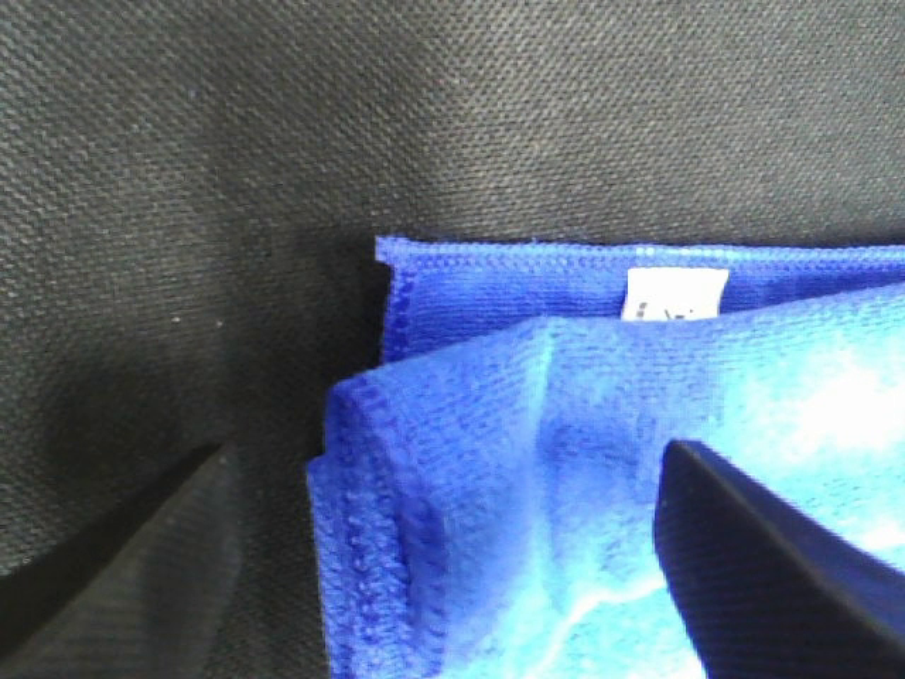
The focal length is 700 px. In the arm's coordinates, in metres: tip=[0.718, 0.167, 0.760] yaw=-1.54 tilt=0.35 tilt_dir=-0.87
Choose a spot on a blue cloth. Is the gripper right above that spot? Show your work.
Blue cloth: at (482, 484)
Spot straight below the gripper: (449, 492)
Offset right in the picture ≈ 0.006 m
Offset up in the picture ≈ 0.001 m
Picture right, in the arm's axes = (cos(yaw), sin(yaw)) = (cos(-1.54), sin(-1.54)) = (0.031, -1.000)
Picture up, in the arm's axes = (-sin(yaw), cos(yaw)) = (1.000, 0.031)
Move = offset right × picture right + offset up × picture up = 0.006 × (0.031, -1.000) + 0.001 × (1.000, 0.031) = (0.001, -0.006) m
New position = tip + move = (0.718, 0.167) + (0.001, -0.006) = (0.719, 0.161) m
Length of the move = √(0.001² + (-0.006)²) = 0.006 m
Lined up (within 0.02 m)? 0.006 < 0.02, so yes
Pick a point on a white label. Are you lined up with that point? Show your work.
White label: at (665, 293)
Spot straight below the gripper: (449, 492)
Offset right in the picture ≈ 0.058 m
Offset up in the picture ≈ 0.029 m
Picture right, in the arm's axes = (cos(yaw), sin(yaw)) = (cos(-1.54), sin(-1.54)) = (0.031, -1.000)
Picture up, in the arm's axes = (-sin(yaw), cos(yaw)) = (1.000, 0.031)
Move = offset right × picture right + offset up × picture up = 0.058 × (0.031, -1.000) + 0.029 × (1.000, 0.031) = (0.031, -0.057) m
New position = tip + move = (0.718, 0.167) + (0.031, -0.057) = (0.749, 0.110) m
Length of the move = √(0.031² + (-0.057)²) = 0.065 m
Lined up (within 0.02 m)? 0.065 ≥ 0.02, so no
